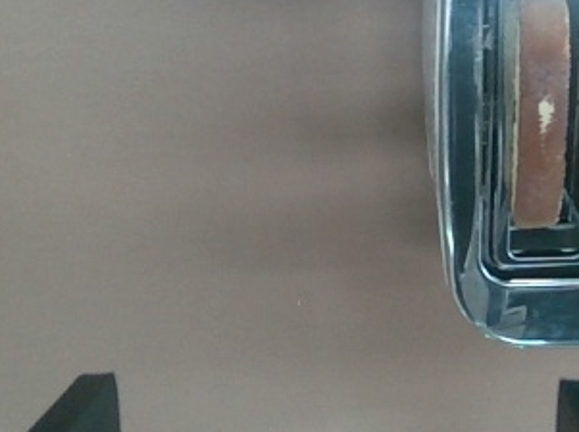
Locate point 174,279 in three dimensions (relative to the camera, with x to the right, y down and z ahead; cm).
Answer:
(-8.6, 4.7, 59.9)

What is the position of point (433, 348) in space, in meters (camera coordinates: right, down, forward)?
(0.116, 0.105, 0.600)

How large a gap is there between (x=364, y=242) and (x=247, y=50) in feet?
0.552

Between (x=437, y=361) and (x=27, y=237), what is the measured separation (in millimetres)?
331

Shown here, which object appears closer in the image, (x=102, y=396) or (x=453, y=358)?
(x=102, y=396)

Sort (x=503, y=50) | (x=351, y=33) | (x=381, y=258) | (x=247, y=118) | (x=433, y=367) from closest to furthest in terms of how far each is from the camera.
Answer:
(x=503, y=50), (x=351, y=33), (x=247, y=118), (x=381, y=258), (x=433, y=367)

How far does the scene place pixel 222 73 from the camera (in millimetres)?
523

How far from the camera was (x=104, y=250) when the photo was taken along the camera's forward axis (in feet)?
1.956

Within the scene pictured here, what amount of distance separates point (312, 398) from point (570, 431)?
508 millimetres

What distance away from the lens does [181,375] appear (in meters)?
0.638

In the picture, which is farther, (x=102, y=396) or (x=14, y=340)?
(x=14, y=340)

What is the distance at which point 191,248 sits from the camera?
58.6 cm

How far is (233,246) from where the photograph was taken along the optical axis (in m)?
0.581

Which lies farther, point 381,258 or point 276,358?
point 276,358

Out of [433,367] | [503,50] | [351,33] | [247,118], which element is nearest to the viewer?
[503,50]

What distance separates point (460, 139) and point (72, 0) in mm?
307

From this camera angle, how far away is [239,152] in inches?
21.56

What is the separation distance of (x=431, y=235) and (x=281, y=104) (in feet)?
0.489

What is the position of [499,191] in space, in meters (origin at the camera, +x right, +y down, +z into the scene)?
(0.099, -0.011, 0.345)

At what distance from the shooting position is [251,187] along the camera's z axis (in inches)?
21.97

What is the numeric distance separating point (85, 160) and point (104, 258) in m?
0.080

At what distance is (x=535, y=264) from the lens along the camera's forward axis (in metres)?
0.358

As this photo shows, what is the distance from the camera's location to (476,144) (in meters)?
0.338
